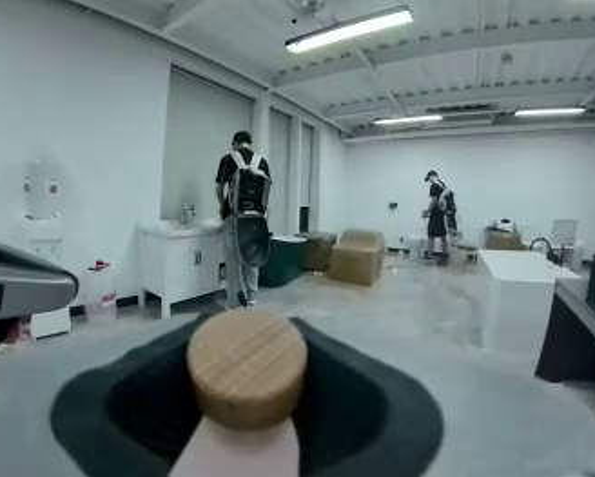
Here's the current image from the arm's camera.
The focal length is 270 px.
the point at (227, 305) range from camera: 2.77m.
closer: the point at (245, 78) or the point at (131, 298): The point at (131, 298).
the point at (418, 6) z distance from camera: 2.01m.
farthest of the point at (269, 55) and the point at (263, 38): The point at (269, 55).
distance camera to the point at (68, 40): 1.39m.
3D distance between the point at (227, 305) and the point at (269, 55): 3.15m.
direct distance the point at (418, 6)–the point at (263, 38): 1.77m.
